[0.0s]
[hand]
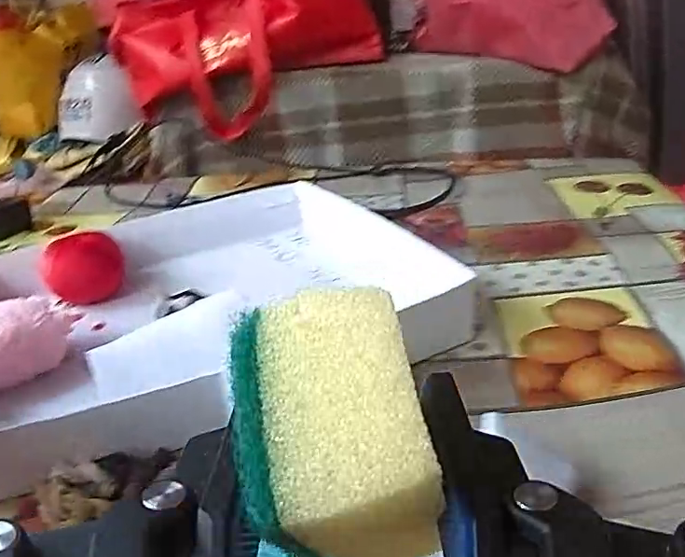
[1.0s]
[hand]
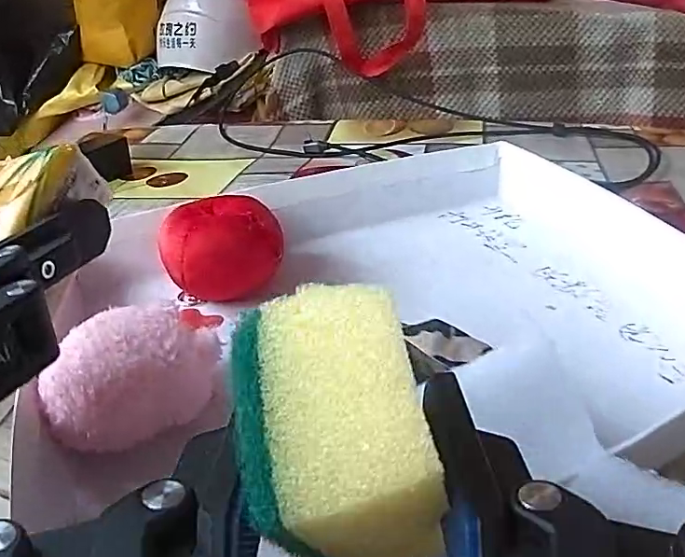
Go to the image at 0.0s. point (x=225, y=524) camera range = 7.4 centimetres
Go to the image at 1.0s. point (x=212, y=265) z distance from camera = 28.4 centimetres
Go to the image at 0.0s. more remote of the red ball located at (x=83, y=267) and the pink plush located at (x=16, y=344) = the red ball
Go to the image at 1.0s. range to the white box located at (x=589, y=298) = 28.1 centimetres
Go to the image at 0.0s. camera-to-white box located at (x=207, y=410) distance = 26.1 centimetres
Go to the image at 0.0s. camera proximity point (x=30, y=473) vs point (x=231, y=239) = point (x=30, y=473)
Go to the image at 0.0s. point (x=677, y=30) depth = 64.1 centimetres
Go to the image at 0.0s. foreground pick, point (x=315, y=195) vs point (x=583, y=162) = point (x=315, y=195)
